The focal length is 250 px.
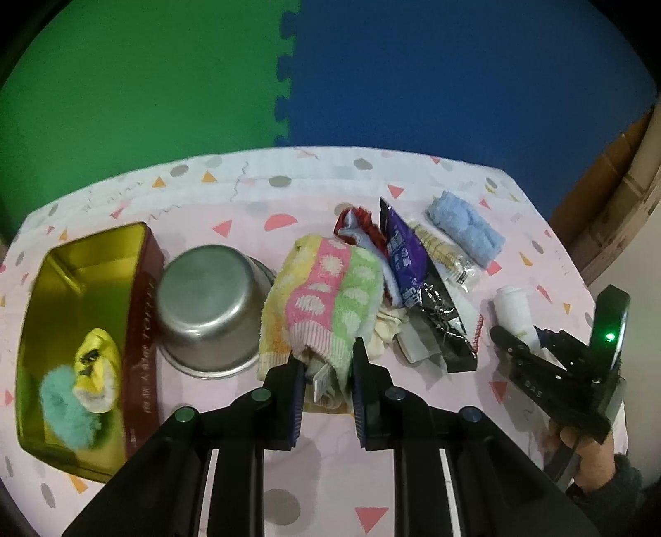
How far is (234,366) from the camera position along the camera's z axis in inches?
7.36

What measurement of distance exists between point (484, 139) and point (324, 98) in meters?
0.36

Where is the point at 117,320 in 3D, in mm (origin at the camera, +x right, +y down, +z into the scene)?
(-212, 40, 188)

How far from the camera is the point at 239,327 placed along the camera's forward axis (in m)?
0.18

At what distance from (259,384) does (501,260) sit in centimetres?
34.8

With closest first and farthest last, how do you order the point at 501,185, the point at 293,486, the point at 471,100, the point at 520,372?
the point at 293,486 → the point at 520,372 → the point at 471,100 → the point at 501,185

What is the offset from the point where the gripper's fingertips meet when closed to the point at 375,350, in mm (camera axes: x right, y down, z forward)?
(38, 22, 71)

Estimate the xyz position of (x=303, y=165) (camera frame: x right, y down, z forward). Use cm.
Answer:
(-3.9, -17.3, 35.3)

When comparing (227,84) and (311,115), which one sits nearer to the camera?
(227,84)

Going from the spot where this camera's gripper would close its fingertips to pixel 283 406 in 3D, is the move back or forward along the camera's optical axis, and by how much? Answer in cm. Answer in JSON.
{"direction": "back", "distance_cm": 5.7}

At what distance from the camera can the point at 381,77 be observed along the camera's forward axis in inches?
12.09

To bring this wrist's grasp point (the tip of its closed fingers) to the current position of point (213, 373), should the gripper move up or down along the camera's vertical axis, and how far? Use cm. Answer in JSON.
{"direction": "down", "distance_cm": 4.0}

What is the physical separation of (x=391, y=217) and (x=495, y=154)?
1.617 ft

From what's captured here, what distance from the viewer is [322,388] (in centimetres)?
10.4

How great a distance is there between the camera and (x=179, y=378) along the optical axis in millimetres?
176

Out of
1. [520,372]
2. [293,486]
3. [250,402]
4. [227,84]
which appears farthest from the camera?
[227,84]

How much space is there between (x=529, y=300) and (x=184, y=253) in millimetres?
417

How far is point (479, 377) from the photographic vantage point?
0.686 ft

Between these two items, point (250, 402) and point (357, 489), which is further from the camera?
point (357, 489)

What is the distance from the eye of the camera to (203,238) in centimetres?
25.7

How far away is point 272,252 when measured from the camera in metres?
0.26

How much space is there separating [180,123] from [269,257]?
288 millimetres

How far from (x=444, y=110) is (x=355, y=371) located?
0.49 m

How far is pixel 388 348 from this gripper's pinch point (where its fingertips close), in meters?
0.10

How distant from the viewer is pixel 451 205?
0.30 meters

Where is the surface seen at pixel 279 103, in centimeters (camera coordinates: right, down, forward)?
(-7.8, -28.0, 32.5)

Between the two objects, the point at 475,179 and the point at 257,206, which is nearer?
the point at 257,206
